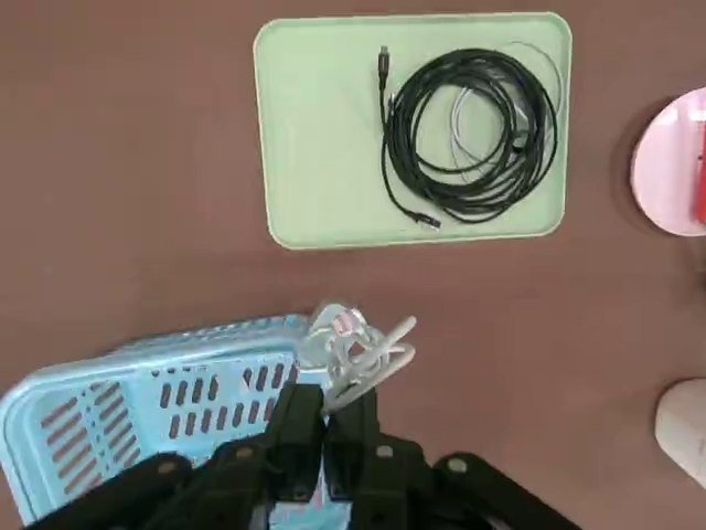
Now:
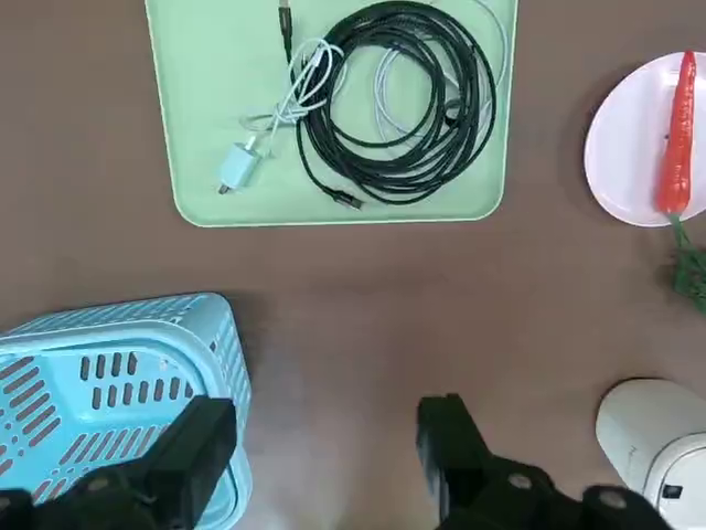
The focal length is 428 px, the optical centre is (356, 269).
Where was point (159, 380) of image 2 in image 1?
[239, 404]
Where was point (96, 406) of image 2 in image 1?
[173, 436]
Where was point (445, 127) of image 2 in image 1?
[513, 155]
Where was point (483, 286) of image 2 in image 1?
[548, 297]
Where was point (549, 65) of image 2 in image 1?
[598, 100]
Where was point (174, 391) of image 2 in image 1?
[253, 415]
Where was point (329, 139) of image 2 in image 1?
[413, 167]
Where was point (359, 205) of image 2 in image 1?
[438, 225]
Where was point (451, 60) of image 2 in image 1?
[520, 96]
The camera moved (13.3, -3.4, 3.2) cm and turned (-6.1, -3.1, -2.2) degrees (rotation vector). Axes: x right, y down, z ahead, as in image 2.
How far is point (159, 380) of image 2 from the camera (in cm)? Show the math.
Match in image 1: (239, 404)
Lens distortion: small
Corrected for the turn = (239, 404) rotated by (6.1, 3.1, 2.2) degrees = (262, 350)
Parallax in x = 262 - 159 = 103 px
Pixels from centre = 262 - 356 = -94 px
Depth = (focal length * move right - pixels from centre * move ahead) / parallax = (428 * 13.3 - (-94) * 3.2) / 103 = (5692.4 - (-300.8)) / 103 = 5993.2 / 103 = 58.2 cm
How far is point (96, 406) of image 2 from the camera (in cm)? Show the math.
Match in image 1: (173, 436)
Lens distortion: small
Corrected for the turn = (173, 436) rotated by (6.1, 3.1, 2.2) degrees = (200, 376)
Parallax in x = 200 - 96 = 104 px
Pixels from centre = 200 - 356 = -156 px
Depth = (focal length * move right - pixels from centre * move ahead) / parallax = (428 * 13.3 - (-156) * 3.2) / 104 = (5692.4 - (-499.2)) / 104 = 6191.6 / 104 = 59.5 cm
